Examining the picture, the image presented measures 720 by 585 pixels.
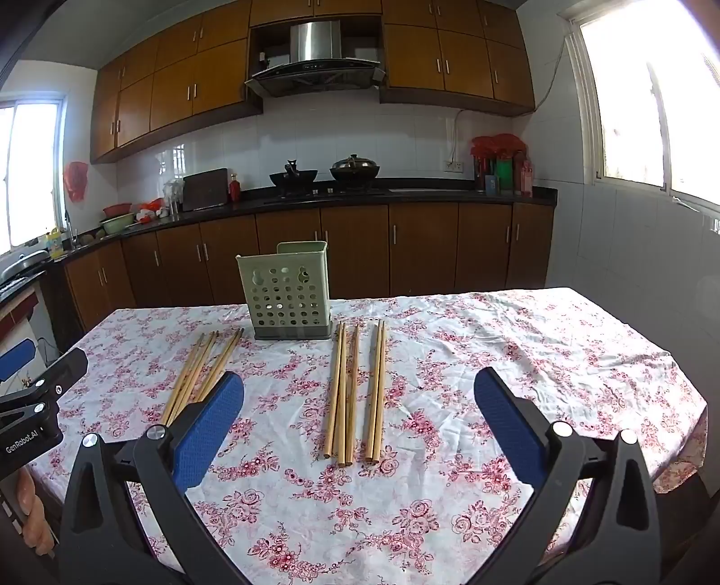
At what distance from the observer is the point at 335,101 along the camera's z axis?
1723 mm

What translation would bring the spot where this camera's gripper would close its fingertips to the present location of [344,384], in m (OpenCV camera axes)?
(-0.020, 0.076, 0.200)

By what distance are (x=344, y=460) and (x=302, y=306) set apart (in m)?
0.247

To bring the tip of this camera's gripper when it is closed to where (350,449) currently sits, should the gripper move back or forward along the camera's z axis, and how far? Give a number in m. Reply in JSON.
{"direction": "forward", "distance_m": 0.111}

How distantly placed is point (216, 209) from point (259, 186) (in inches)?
16.80

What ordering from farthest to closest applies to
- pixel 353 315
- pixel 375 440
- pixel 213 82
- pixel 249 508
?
pixel 213 82 > pixel 353 315 > pixel 375 440 > pixel 249 508

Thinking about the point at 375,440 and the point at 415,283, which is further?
the point at 415,283

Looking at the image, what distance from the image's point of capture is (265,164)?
73.86 inches

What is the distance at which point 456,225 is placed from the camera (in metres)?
1.544

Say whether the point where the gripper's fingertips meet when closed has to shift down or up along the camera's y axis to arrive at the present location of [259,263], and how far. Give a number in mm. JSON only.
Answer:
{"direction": "up", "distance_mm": 78}

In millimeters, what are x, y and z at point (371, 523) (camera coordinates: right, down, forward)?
(10, 187, 168)

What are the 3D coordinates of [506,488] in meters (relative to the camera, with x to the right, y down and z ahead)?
(0.134, 0.179, 0.179)

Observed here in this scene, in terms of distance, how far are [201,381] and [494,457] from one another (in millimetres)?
377

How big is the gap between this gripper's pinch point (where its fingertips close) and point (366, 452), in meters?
0.156

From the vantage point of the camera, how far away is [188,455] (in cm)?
6.0

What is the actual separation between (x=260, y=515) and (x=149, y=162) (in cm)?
277.0

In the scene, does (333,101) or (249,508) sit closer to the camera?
(249,508)

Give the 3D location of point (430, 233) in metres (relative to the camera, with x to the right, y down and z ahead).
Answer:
(0.416, -0.345, 1.562)

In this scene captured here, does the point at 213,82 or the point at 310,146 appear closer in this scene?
the point at 213,82

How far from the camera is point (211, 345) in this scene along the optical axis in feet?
1.365

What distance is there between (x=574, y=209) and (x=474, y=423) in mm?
1740

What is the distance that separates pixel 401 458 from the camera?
0.753 ft

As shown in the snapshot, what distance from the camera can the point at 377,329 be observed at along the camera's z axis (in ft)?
1.513

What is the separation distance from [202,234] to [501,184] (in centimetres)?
207.7

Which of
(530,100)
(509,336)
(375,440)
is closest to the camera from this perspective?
(375,440)

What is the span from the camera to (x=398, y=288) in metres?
1.686

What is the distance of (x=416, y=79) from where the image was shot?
1.366m
